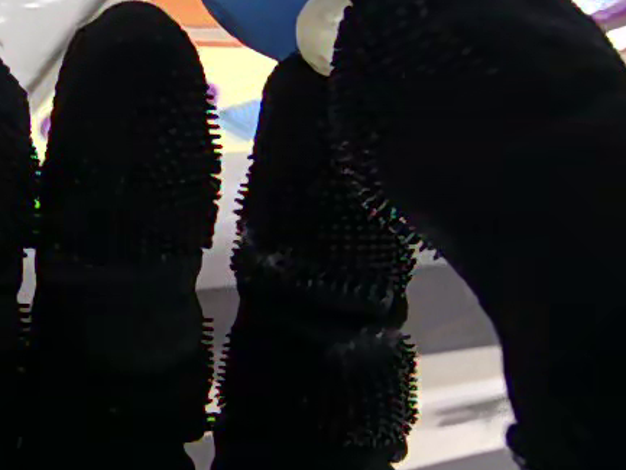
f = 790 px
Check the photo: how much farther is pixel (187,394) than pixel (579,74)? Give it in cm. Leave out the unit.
2.8
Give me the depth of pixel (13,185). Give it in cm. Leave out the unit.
8.6
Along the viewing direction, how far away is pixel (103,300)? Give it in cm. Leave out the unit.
9.3
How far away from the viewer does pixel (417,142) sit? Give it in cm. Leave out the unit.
7.9
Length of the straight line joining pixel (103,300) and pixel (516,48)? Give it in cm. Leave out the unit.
5.1
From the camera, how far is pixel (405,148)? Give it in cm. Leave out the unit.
7.9
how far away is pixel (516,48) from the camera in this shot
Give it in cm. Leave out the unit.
7.5
